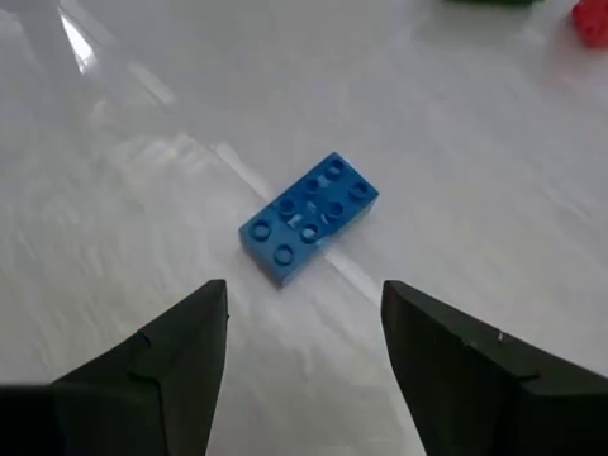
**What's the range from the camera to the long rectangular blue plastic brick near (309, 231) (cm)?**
19.7 cm.

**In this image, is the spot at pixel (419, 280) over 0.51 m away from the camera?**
Nope.

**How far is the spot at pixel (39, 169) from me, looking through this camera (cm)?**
22.1 cm.

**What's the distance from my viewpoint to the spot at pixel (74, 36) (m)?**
0.254 m.

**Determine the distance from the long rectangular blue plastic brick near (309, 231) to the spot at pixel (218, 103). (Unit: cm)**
10.4 cm.

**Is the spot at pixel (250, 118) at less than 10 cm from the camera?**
Nope.

